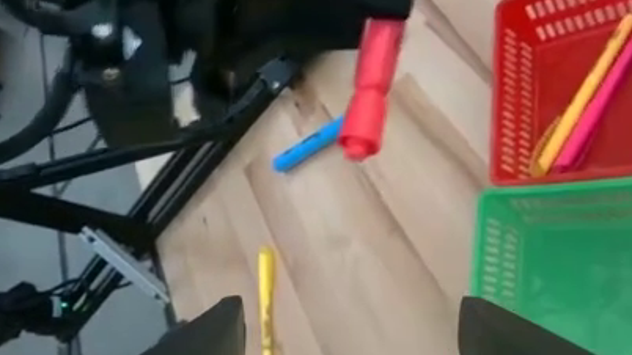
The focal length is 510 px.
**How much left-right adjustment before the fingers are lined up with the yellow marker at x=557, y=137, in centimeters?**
To be in line with the yellow marker at x=557, y=137, the fingertips should slide 17.9 centimeters to the right.

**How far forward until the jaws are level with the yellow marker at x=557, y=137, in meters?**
The approach depth from the fingertips to the yellow marker at x=557, y=137 is about 0.290 meters.

